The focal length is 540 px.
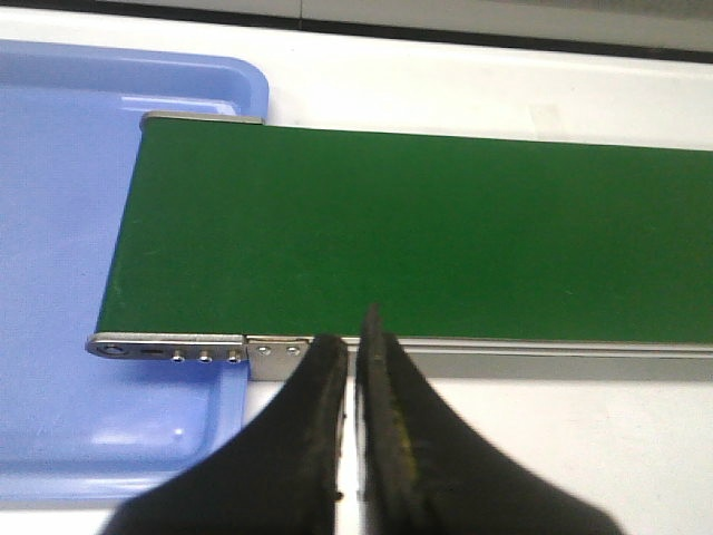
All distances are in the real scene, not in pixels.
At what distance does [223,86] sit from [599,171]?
295 millimetres

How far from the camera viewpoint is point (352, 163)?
35.9cm

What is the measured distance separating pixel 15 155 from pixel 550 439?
1.396 ft

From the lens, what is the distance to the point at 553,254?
340mm

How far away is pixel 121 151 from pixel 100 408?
195 mm

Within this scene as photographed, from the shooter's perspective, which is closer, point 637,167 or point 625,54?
point 637,167

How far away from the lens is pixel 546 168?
1.232 ft

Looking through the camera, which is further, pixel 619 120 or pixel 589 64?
pixel 589 64

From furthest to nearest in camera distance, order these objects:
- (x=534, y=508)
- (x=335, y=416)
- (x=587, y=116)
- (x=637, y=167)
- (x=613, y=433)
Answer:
1. (x=587, y=116)
2. (x=637, y=167)
3. (x=613, y=433)
4. (x=335, y=416)
5. (x=534, y=508)

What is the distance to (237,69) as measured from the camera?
0.438 metres

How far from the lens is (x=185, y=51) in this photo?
1.589 feet

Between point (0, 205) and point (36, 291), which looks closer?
point (36, 291)

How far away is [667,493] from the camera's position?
1.111ft

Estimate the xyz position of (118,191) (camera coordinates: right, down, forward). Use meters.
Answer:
(-0.175, -0.038, 0.403)

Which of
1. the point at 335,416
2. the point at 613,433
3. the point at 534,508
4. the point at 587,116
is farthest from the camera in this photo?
the point at 587,116

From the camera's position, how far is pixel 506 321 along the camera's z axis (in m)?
0.313

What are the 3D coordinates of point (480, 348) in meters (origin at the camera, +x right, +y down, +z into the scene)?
(0.070, 0.060, 0.309)

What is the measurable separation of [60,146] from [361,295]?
0.270 m

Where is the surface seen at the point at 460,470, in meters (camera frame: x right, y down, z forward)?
(0.013, 0.028, 0.067)

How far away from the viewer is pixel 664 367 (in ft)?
1.193

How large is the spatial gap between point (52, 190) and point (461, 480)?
0.411 m

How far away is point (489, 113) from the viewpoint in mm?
492

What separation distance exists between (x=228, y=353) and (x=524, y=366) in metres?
0.187
